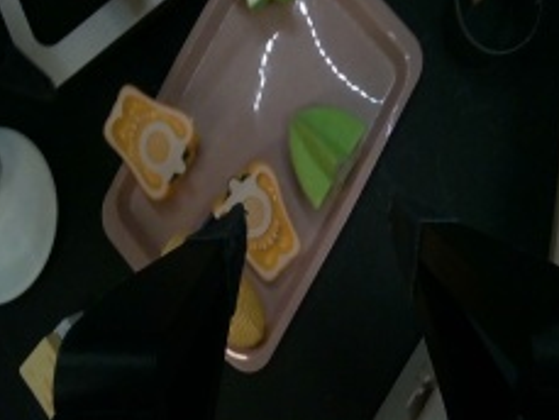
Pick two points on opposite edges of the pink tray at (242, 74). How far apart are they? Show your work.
Physical size ≈ 15.1 cm
Edges: (159, 93), (358, 197)
Size in the image = sqrt((358 - 159)^2 + (197 - 93)^2) = 225 px
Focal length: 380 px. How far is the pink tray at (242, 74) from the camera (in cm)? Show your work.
Depth = focal length * physical size / size in the image = 380 * 15.1 / 225 = 25.5 cm
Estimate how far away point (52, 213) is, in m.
0.281
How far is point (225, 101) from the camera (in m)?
0.281
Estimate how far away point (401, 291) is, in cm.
26.7
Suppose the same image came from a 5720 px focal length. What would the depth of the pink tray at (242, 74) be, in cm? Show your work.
Depth = focal length * physical size / size in the image = 5720 * 15.1 / 225 = 383.9 cm
